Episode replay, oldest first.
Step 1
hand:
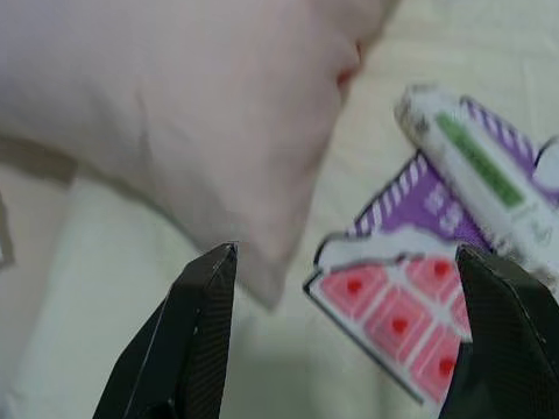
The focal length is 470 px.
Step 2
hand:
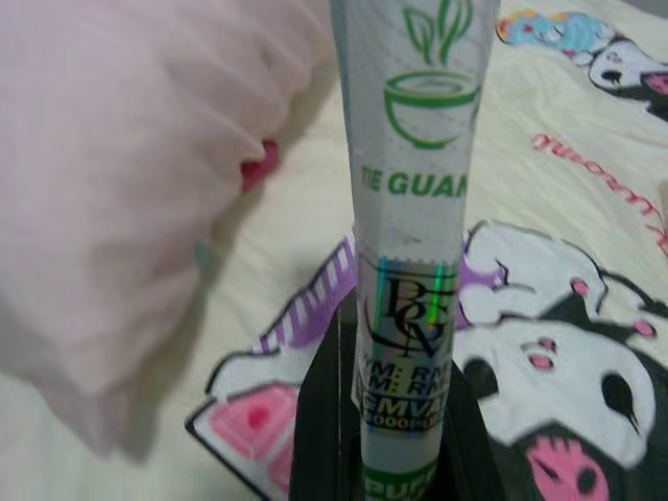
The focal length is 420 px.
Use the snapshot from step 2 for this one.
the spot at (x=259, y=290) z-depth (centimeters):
20.8
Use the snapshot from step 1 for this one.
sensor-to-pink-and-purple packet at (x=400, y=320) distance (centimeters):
23.6
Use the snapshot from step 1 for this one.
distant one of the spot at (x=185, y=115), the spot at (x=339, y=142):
spot at (x=339, y=142)
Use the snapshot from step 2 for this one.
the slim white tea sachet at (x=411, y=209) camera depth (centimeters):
5.2
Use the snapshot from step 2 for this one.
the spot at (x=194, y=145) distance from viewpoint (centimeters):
16.6
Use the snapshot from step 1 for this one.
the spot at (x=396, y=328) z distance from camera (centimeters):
23.4
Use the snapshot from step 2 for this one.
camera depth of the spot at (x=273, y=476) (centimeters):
15.9
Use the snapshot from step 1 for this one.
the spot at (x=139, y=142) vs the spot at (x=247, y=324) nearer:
spot at (x=139, y=142)
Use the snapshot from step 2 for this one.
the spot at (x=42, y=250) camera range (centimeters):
12.7
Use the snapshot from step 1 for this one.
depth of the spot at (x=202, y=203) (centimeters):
20.5
